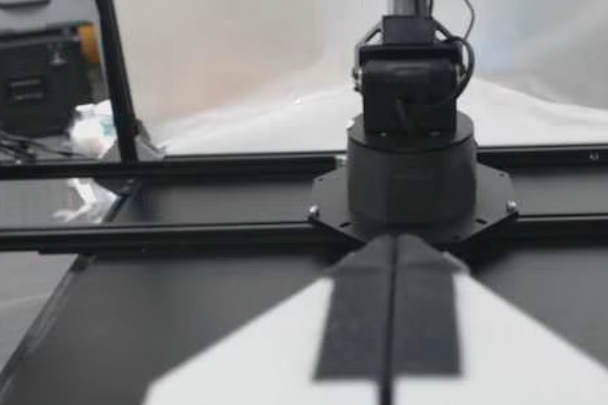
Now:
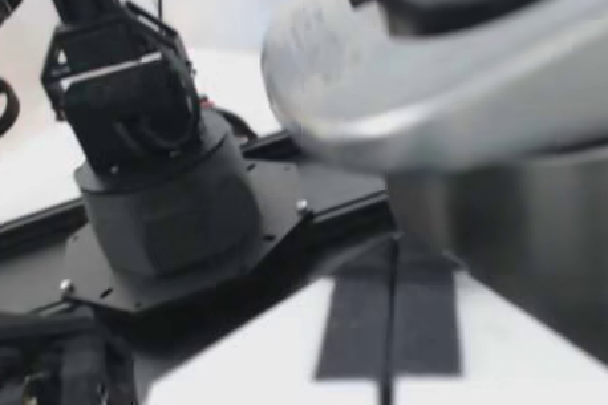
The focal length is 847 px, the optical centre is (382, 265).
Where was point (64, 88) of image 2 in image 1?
[369, 61]
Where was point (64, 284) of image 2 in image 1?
[312, 209]
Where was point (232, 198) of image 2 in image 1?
[463, 182]
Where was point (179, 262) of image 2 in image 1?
[407, 218]
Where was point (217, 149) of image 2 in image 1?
[462, 142]
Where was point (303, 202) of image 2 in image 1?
[513, 203]
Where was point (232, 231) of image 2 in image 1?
[454, 207]
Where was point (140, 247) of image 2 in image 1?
[381, 198]
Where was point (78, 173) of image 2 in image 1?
[353, 127]
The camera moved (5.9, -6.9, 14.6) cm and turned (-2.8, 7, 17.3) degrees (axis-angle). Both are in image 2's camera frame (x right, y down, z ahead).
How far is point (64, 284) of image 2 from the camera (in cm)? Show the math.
In image 1: (312, 209)
Lens distortion: small
Corrected for the turn = (312, 209) rotated by (2.8, -7, -17.3) degrees = (187, 206)
Shift in x = 187 − 64 = 123 px
Pixels from centre = 187 − 382 = -195 px
Depth = (focal length × move right − pixels from centre × move ahead) / shift = (847 × 5.9 − (-195) × 14.6) / 123 = (4997.3 − (-2847)) / 123 = 7844.3 / 123 = 63.8 cm
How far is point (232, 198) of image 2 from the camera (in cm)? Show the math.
In image 1: (463, 182)
Lens distortion: small
Corrected for the turn = (463, 182) rotated by (2.8, -7, -17.3) degrees = (326, 136)
Shift in x = 326 − 232 = 94 px
Pixels from centre = 326 − 382 = -56 px
Depth = (focal length × move right − pixels from centre × move ahead) / shift = (847 × 5.9 − (-56) × 14.6) / 94 = (4997.3 − (-817.6)) / 94 = 5814.9 / 94 = 61.9 cm
